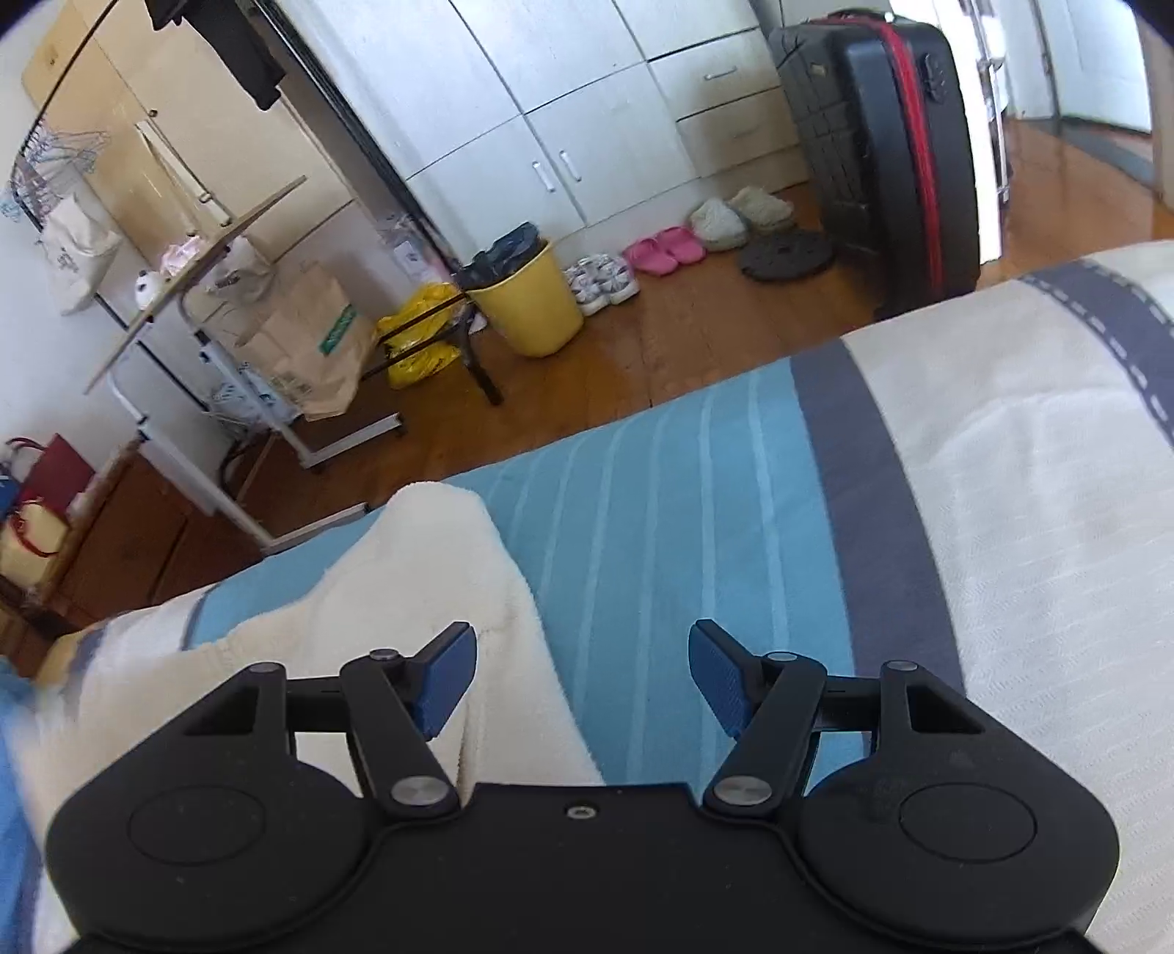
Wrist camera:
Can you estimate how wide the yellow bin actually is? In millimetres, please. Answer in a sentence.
I'd estimate 190 millimeters.
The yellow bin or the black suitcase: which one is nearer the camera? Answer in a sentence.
It's the black suitcase.
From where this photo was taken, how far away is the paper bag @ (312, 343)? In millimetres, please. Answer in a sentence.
The camera is 1168 millimeters from the paper bag @ (312, 343).
